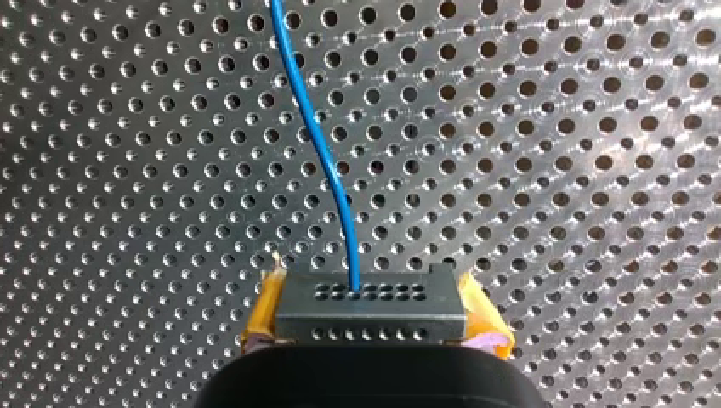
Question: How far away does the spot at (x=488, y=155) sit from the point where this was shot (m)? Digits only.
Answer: 0.279

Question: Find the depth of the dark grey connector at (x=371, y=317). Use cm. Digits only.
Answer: 11.0

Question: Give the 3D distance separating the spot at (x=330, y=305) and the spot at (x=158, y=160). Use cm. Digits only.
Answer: 23.7

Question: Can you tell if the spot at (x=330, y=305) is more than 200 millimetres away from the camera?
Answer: no

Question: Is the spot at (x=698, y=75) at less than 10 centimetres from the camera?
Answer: no

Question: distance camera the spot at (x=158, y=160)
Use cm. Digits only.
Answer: 31.2

